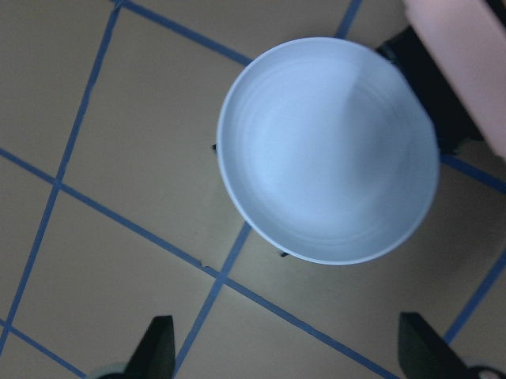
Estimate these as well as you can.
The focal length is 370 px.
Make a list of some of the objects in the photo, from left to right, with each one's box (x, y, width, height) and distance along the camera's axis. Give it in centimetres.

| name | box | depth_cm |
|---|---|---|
| white plate | [217, 37, 222, 228] | 36.9 |
| black plastic object | [377, 27, 106, 127] | 33.7 |

